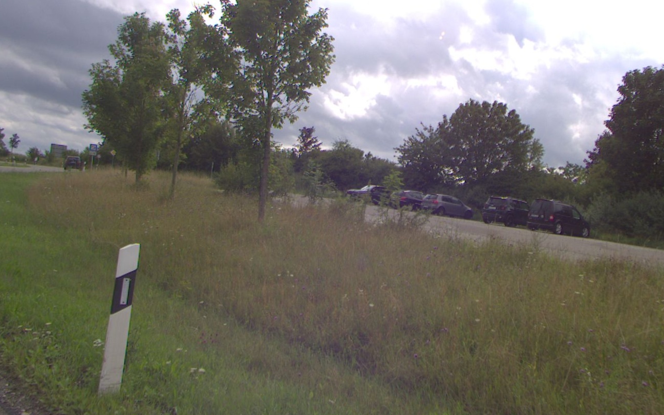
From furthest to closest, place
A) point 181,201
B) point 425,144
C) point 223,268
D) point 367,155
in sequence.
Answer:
point 367,155
point 425,144
point 181,201
point 223,268

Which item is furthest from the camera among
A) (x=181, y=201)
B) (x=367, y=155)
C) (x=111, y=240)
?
(x=367, y=155)

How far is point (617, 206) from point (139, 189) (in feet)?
85.4

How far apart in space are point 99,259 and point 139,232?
205 cm

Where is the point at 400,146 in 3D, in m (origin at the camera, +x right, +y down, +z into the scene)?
(6.98, -6.02, 51.41)

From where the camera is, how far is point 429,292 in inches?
263

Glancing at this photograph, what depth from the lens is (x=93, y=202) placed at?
15.3 metres

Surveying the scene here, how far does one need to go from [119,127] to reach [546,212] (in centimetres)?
2168

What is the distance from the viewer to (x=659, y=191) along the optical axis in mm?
26094

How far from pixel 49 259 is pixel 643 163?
33.0m

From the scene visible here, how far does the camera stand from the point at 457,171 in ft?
144

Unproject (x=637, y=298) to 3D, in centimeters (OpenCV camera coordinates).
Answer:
(365, 104, 582)

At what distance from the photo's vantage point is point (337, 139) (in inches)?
2186

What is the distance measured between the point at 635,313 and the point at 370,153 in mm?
51322

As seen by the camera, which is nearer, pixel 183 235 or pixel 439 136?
pixel 183 235

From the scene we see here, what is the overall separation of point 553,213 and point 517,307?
22700 mm

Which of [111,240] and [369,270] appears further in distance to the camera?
[111,240]

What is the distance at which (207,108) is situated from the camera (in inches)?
725

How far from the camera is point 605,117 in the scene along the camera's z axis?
32674 mm

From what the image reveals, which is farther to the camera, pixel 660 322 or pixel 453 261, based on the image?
pixel 453 261

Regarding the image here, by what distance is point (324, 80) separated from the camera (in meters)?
13.2

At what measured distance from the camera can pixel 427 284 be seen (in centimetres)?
704

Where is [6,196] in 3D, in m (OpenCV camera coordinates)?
(-10.69, -0.36, 17.69)
